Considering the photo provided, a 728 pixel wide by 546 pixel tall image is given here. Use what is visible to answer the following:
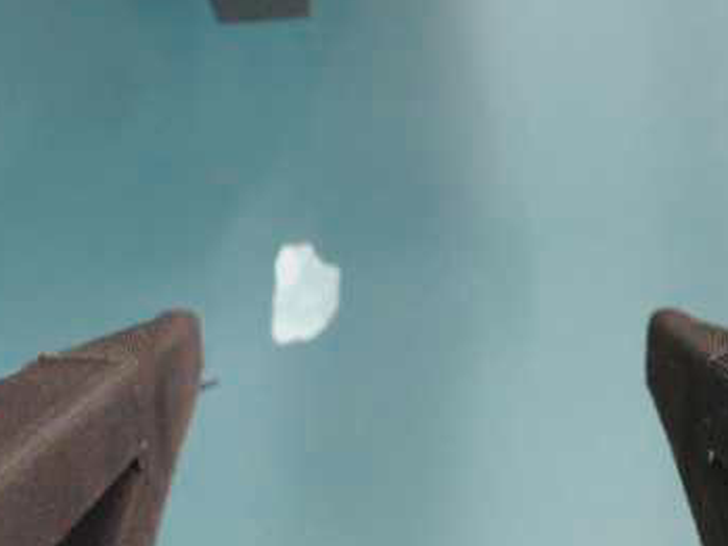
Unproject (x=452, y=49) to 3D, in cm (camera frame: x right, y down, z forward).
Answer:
(1.7, -4.3, 25.8)

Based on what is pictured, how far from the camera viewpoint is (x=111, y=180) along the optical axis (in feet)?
0.839

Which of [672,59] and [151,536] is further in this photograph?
[672,59]

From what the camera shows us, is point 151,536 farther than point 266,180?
No

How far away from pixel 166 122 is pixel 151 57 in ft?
0.043

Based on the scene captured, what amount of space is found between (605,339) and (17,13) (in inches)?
5.06

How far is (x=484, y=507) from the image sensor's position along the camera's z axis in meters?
0.248

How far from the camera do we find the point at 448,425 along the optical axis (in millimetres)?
250

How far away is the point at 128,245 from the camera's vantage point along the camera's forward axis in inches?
10.01

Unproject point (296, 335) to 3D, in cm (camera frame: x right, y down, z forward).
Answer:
(-1.3, 1.2, 25.2)

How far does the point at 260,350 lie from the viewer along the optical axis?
25.2 centimetres

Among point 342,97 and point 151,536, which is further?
point 342,97

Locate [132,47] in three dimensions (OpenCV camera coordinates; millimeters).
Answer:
(-44, -43, 258)

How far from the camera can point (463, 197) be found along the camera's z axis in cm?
25.5

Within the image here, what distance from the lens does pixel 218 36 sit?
0.259m

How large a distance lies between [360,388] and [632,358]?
0.052 meters

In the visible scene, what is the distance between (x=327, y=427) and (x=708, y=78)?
10.0 centimetres

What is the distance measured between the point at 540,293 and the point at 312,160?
0.051m

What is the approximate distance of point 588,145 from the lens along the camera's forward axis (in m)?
0.256

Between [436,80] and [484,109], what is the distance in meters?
0.011

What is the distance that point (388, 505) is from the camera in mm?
248
